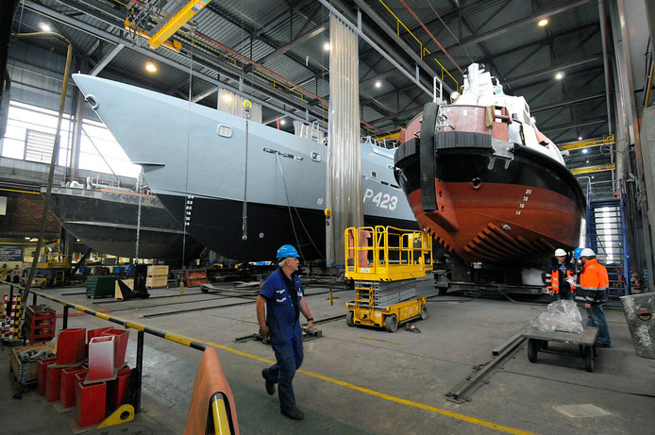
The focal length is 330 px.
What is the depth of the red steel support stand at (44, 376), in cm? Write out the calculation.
Endpoints: (51, 358), (39, 395)
Actual size ≈ 34.6 cm
Size in pixels = √((51 - 39)² + (395 - 358)²) = 39 px
Distance from the camera = focal length · actual size / size in pixels = 330 · 34.6 / 39 = 292.8 cm
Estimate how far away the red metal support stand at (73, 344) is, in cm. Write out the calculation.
Endpoints: (70, 328), (70, 365)
Actual size ≈ 32.1 cm
Size in pixels = 365 - 328 = 37 px
Distance from the camera = focal length · actual size / size in pixels = 330 · 32.1 / 37 = 286.3 cm
